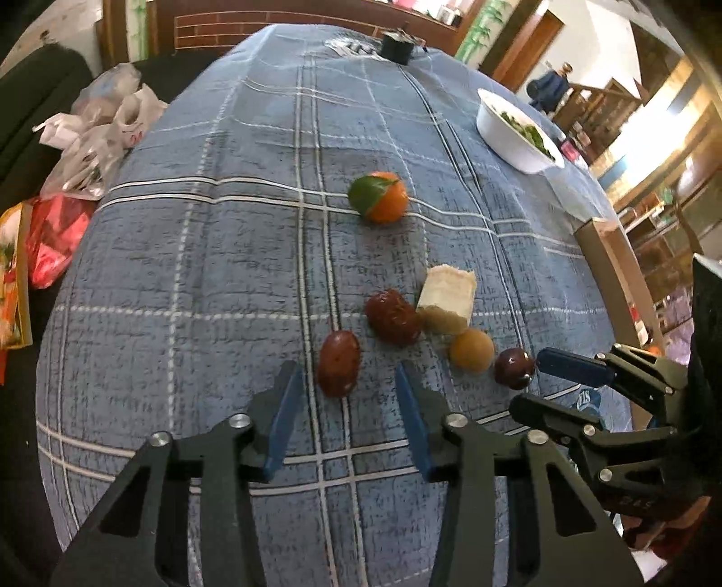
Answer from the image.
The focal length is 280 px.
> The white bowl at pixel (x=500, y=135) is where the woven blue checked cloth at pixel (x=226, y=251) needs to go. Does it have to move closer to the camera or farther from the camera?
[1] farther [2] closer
1
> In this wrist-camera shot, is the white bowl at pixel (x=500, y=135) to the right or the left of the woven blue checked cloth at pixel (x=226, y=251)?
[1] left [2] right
2
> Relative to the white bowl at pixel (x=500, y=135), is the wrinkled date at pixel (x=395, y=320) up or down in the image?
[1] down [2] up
1
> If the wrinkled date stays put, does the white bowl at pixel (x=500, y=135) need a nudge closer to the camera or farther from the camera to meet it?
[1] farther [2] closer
2
